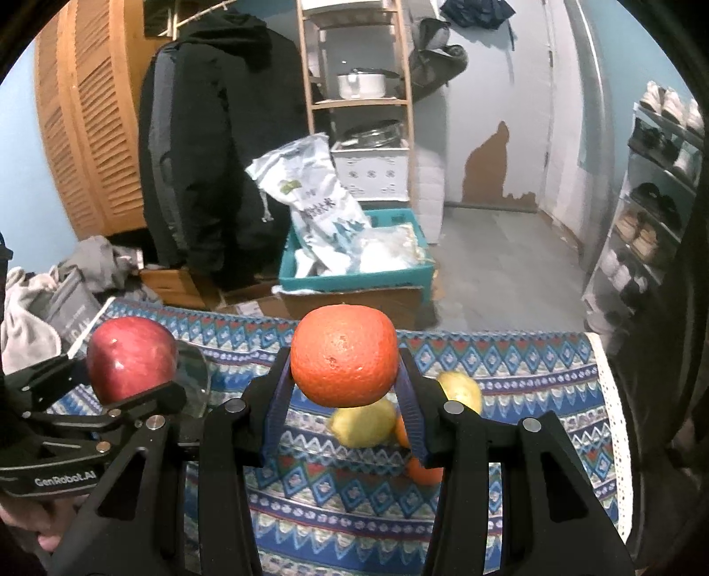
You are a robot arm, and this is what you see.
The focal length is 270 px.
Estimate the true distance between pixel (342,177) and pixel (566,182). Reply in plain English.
About 57.0 inches, straight-line.

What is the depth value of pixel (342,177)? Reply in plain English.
Pixel (342,177) sits about 30.3 inches away.

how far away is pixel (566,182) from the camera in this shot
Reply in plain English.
Roughly 45.5 inches.

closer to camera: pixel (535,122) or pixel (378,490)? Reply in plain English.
Pixel (378,490) is the nearer one.

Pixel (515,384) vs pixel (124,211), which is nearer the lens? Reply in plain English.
The nearer one is pixel (515,384).

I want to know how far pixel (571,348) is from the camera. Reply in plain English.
Approximately 12.9 inches.

